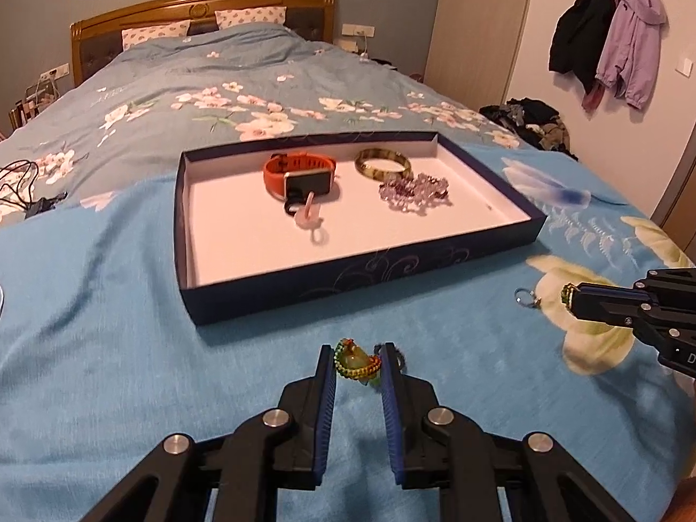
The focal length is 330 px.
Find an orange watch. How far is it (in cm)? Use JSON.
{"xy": [291, 176], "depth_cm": 26.1}
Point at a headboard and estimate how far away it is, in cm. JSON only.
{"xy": [303, 18], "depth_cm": 165.7}
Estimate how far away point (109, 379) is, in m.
0.140
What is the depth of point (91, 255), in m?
0.194
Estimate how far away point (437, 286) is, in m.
0.228
